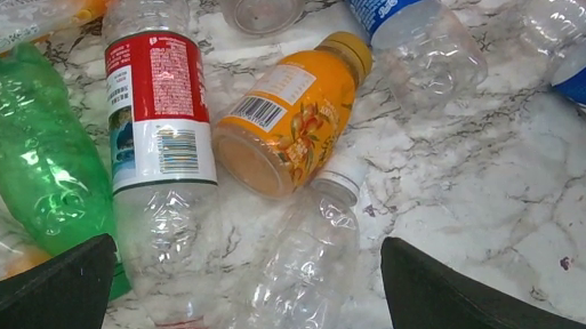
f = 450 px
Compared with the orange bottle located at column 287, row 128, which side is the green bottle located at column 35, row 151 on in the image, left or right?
left
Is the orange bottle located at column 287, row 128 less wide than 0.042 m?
no
